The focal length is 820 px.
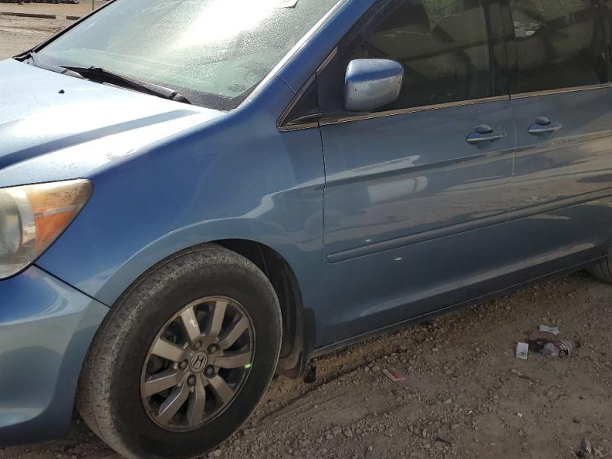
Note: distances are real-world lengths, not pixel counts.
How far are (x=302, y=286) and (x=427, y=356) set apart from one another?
3.88 feet

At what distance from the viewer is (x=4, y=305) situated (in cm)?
234

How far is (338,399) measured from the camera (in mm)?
3518

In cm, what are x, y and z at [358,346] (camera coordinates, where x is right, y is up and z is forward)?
(25, -57, 404)

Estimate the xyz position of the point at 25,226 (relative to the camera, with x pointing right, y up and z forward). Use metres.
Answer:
(-0.84, 0.01, 2.39)

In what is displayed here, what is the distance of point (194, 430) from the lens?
2.89 meters

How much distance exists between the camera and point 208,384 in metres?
2.88

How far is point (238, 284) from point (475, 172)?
1.30 meters

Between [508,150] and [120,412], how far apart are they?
82.8 inches

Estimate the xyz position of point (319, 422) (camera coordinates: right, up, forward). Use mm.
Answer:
(54, -776, 3317)

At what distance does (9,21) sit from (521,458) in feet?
87.2

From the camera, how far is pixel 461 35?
141 inches

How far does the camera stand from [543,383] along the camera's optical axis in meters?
3.89

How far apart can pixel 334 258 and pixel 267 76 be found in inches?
28.7

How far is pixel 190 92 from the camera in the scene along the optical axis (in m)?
3.04

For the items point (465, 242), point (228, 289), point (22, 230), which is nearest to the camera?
point (22, 230)

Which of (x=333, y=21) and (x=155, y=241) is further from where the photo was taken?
(x=333, y=21)

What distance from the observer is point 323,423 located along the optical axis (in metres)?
3.31

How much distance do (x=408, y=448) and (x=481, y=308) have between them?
1636 millimetres

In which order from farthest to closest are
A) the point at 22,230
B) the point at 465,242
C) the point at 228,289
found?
the point at 465,242 → the point at 228,289 → the point at 22,230

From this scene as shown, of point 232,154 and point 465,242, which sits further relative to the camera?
point 465,242

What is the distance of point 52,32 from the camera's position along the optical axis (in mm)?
22233

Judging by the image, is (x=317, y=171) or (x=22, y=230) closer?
(x=22, y=230)
